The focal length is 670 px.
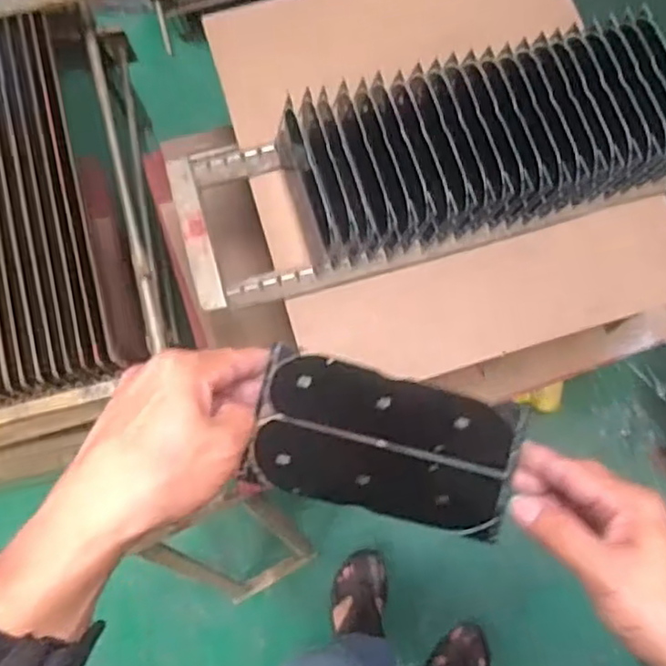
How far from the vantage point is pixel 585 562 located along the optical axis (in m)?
0.332

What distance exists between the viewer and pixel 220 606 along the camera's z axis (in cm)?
133.0

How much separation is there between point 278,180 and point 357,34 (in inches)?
8.25

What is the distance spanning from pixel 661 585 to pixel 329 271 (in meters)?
0.442

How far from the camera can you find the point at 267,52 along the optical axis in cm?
77.9

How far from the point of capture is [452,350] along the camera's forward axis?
2.291 feet

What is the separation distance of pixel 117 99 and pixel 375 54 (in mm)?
542

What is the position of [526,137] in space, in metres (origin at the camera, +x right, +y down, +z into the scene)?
(0.187, -0.190, 0.632)

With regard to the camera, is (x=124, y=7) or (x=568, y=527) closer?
(x=568, y=527)

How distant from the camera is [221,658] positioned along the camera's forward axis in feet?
4.329

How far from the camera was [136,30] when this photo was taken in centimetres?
165.1

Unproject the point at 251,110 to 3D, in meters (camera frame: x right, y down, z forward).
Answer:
(-0.093, -0.256, 0.767)

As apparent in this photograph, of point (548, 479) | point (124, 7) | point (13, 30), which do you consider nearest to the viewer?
point (548, 479)

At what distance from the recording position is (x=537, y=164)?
0.627 m

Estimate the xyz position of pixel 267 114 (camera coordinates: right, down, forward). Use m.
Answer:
(-0.075, -0.252, 0.767)

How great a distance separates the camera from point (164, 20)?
4.972 feet

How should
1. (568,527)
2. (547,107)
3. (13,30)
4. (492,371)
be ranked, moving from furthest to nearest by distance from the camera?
(492,371) > (13,30) > (547,107) > (568,527)

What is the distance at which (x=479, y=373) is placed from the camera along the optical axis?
882 mm

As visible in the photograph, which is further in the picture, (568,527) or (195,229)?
(195,229)

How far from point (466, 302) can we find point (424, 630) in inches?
35.56

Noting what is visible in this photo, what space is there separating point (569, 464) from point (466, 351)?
31.7cm

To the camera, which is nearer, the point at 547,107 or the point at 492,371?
the point at 547,107

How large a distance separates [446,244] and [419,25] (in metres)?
0.278
